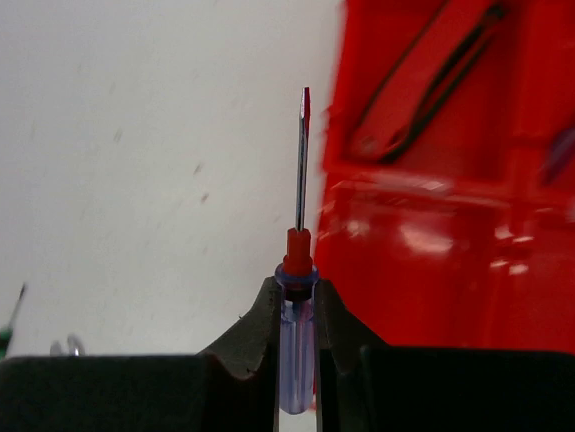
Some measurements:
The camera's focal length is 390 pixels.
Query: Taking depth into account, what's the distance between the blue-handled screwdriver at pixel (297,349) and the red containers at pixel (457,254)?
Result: ~189 millimetres
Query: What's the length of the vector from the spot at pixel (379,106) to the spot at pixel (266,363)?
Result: ~235 millimetres
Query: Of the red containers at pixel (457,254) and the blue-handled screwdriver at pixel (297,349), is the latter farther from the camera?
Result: Nope
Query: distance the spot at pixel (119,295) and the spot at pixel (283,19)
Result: ~292 millimetres
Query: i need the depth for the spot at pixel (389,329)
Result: ~296 millimetres
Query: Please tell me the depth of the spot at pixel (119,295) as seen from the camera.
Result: ~372 millimetres
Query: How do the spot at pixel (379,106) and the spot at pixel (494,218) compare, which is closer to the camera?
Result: The spot at pixel (494,218)
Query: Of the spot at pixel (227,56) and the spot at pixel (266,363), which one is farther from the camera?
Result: The spot at pixel (227,56)
